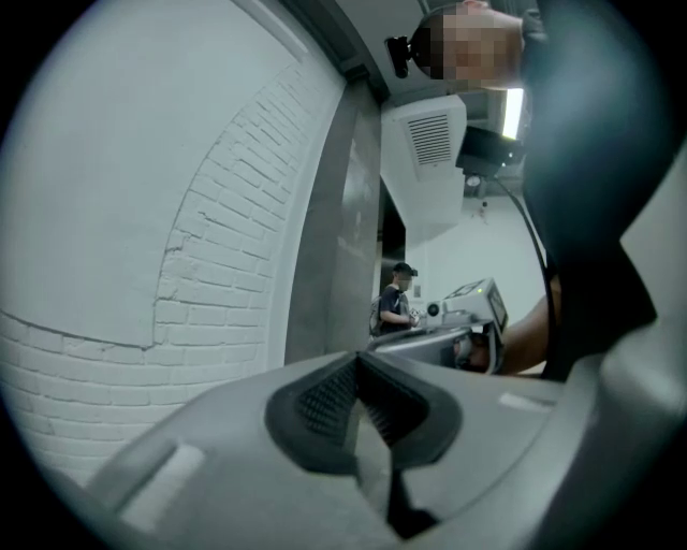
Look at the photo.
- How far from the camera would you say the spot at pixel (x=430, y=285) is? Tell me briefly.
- Along the camera's viewing axis, the spot at pixel (x=430, y=285) is 283.9 centimetres out.
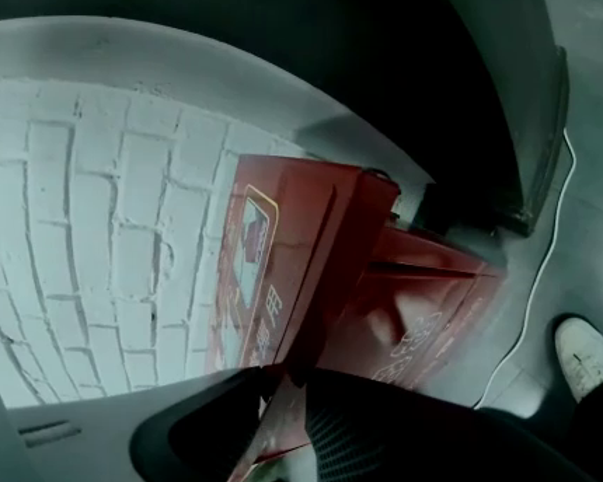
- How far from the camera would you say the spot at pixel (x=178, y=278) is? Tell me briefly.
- Along the camera's viewing axis, the spot at pixel (x=178, y=278) is 28.0 centimetres out.
